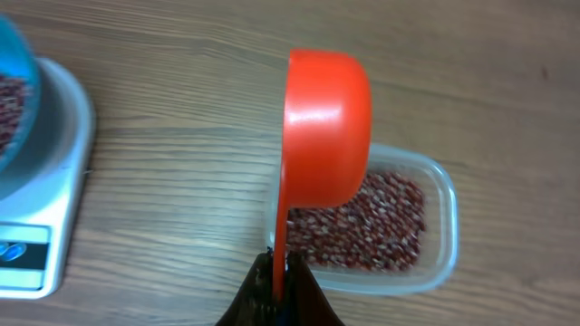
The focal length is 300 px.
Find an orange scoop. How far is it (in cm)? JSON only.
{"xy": [327, 103], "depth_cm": 8.9}
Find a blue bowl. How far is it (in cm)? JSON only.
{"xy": [16, 67], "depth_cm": 26.0}
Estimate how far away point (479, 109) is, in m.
0.359
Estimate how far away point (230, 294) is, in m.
0.282
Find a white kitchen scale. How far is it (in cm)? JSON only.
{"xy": [43, 176], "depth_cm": 25.8}
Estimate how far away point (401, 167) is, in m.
0.271
